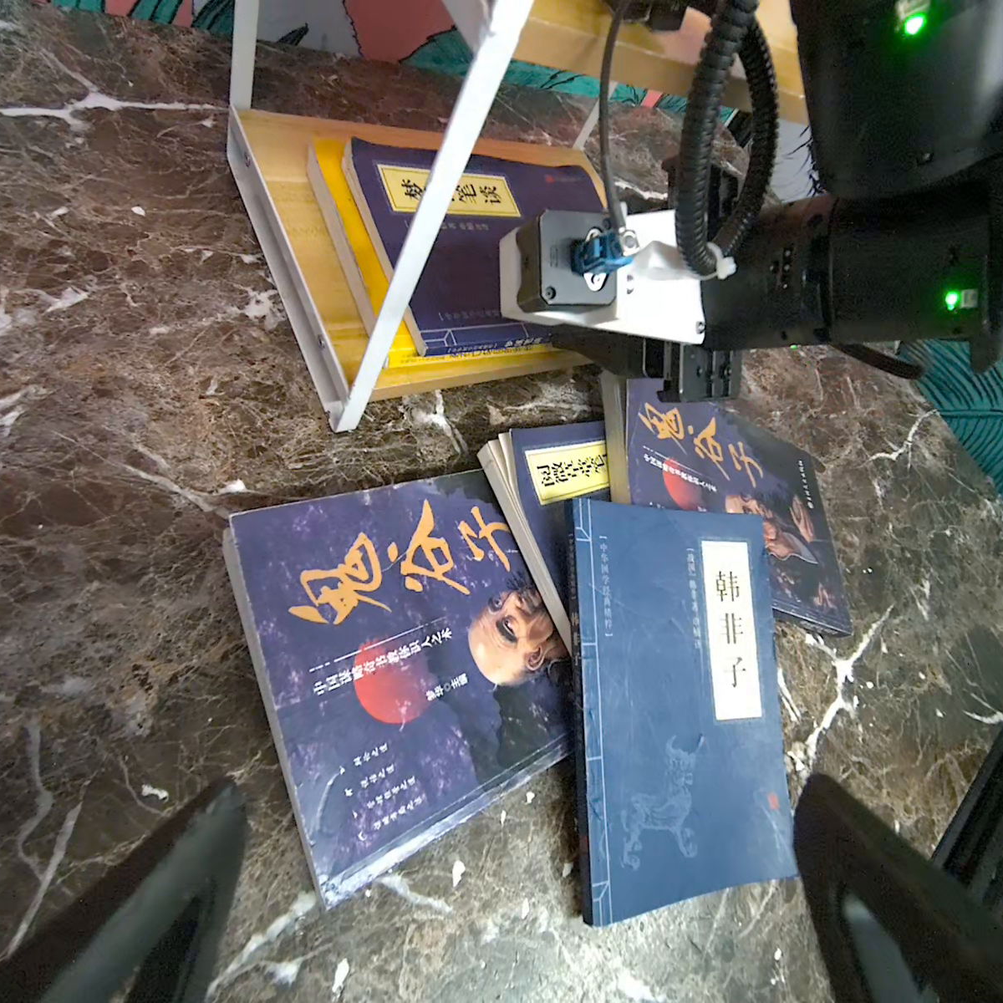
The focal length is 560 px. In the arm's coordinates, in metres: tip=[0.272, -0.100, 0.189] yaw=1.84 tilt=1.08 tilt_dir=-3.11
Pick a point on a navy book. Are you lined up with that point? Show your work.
Navy book: at (685, 820)
Going straight down, the gripper lands at: (343, 847)
Offset right in the picture ~ 0.171 m
Offset up in the picture ~ 0.012 m
Picture right, in the arm's axes = (cos(yaw), sin(yaw)) = (cos(1.84), sin(1.84)) = (-0.266, 0.964)
Picture up, in the arm's axes = (-sin(yaw), cos(yaw)) = (-0.964, -0.266)
Move = offset right * picture right + offset up * picture up = 0.171 * (-0.266, 0.964) + 0.012 * (-0.964, -0.266) = (-0.057, 0.162) m
New position = tip + move = (0.272, -0.100) + (-0.057, 0.162) = (0.215, 0.062) m
Distance to move = sqrt((-0.057)**2 + 0.162**2) = 0.172 m
Lined up (within 0.02 m)? 0.172 >= 0.02, so no
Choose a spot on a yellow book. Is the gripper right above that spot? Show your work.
Yellow book: at (357, 252)
Going straight down, the gripper lands at: (343, 847)
Offset right in the picture ~ -0.039 m, ignoring height (the point only appears right of the landing spot because of the viewpoint)
Offset up in the picture ~ 0.260 m
Picture right, in the arm's axes = (cos(yaw), sin(yaw)) = (cos(1.84), sin(1.84)) = (-0.266, 0.964)
Picture up, in the arm's axes = (-sin(yaw), cos(yaw)) = (-0.964, -0.266)
Move = offset right * picture right + offset up * picture up = -0.039 * (-0.266, 0.964) + 0.260 * (-0.964, -0.266) = (-0.240, -0.107) m
New position = tip + move = (0.272, -0.100) + (-0.240, -0.107) = (0.032, -0.207) m
Distance to move = sqrt((-0.240)**2 + (-0.107)**2) = 0.263 m
Lined up (within 0.02 m)? 0.263 >= 0.02, so no
